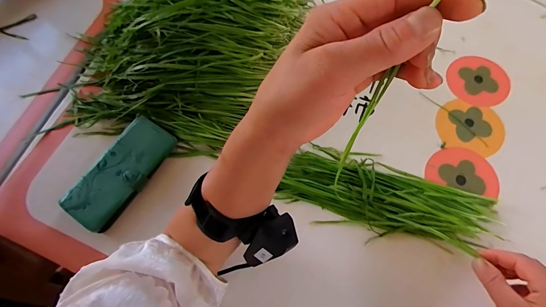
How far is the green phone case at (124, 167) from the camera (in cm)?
43.2
